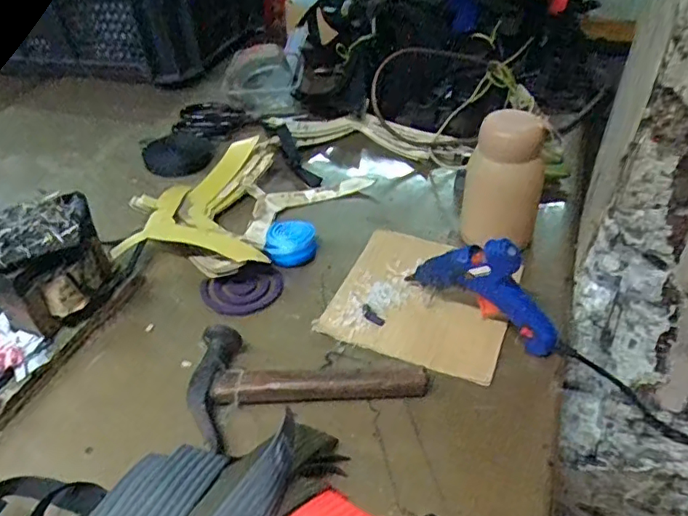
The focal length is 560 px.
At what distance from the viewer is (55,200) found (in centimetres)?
47.4

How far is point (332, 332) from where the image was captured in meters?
0.50

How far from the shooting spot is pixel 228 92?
0.92 meters

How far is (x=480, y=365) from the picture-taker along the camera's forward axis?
0.47m

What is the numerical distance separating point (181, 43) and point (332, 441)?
2.543 feet

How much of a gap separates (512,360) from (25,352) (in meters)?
0.41

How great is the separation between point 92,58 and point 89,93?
2.37 inches

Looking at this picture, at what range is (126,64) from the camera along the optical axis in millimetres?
962

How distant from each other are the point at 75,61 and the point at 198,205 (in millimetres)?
526

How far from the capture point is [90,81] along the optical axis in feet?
3.21

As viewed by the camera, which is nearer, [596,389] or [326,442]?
[326,442]

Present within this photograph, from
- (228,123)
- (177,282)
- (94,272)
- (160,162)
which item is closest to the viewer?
(94,272)

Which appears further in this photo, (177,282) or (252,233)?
(252,233)

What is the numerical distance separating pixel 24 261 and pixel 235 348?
7.05 inches

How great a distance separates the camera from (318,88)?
1013 mm

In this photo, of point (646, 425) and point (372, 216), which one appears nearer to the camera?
point (646, 425)

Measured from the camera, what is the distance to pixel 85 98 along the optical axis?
99.1 centimetres

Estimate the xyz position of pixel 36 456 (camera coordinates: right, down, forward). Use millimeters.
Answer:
(-227, 147, 413)

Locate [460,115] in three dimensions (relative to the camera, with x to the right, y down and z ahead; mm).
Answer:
(155, -190, 743)

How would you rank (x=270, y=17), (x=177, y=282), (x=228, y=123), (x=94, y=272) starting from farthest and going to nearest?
(x=270, y=17) > (x=228, y=123) > (x=177, y=282) > (x=94, y=272)

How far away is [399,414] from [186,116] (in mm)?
602

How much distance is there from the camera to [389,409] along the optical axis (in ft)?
1.43

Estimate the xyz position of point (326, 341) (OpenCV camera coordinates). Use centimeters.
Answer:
(-1.6, 7.4, 49.5)
